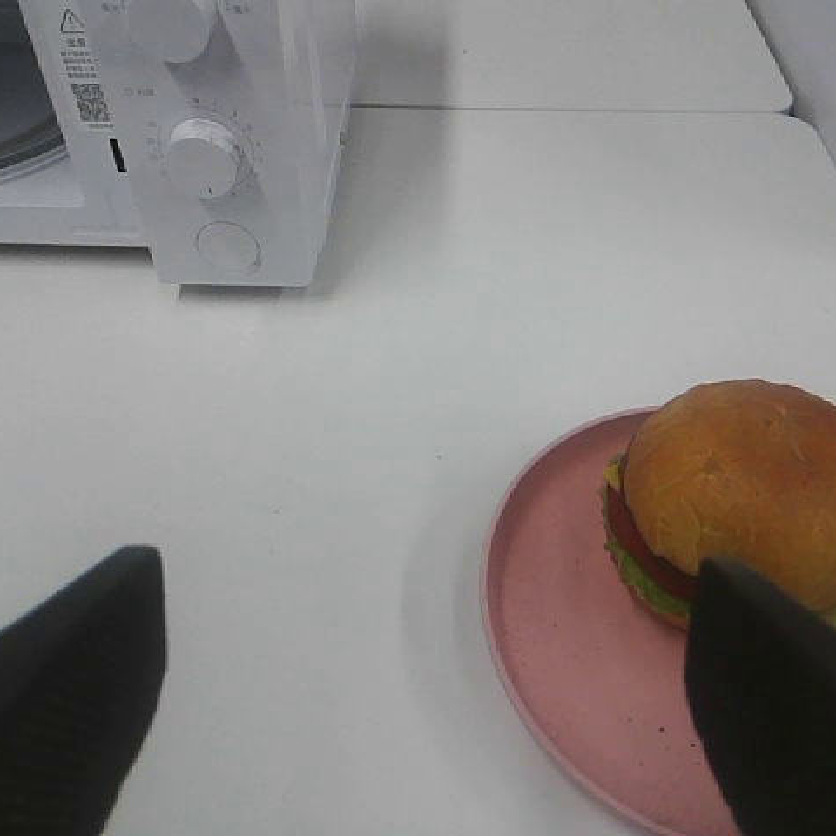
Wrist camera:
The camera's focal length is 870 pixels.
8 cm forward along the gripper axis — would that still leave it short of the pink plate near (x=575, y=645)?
Yes.
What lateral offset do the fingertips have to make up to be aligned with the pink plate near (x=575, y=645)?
Right by 6.2 cm.
